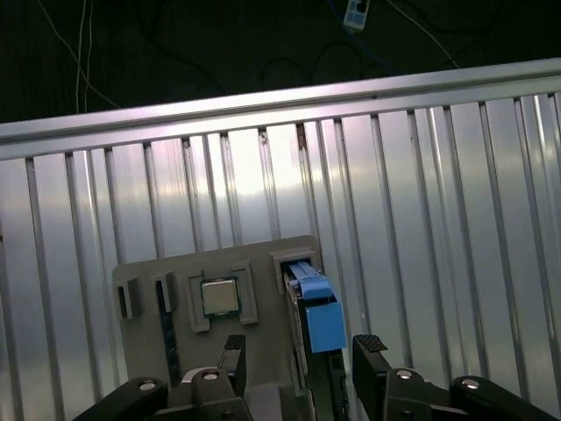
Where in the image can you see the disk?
(316, 308)

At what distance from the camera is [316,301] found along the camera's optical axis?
0.202 m

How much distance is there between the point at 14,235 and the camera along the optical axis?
0.350 metres

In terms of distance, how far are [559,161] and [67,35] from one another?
142.8 centimetres

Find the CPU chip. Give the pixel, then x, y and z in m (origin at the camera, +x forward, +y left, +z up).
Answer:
[219, 296], at (0.335, 0.057, -0.079)

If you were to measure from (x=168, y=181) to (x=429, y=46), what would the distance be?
1241 millimetres

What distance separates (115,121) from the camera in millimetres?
355

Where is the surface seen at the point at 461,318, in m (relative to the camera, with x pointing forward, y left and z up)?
(0.366, -0.194, -0.111)

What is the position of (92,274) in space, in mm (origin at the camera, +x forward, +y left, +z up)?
(352, 190, -61)

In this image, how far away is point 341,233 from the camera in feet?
1.192

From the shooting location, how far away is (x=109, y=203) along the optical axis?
35.6cm

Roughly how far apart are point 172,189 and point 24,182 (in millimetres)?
151

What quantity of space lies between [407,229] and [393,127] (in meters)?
0.109

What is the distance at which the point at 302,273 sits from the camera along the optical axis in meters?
0.242

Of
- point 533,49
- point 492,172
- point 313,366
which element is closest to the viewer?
point 313,366

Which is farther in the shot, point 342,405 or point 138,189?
point 138,189

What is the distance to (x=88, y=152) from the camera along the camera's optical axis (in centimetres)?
35.7

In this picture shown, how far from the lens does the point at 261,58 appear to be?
120.3 cm

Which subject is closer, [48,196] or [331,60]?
[48,196]
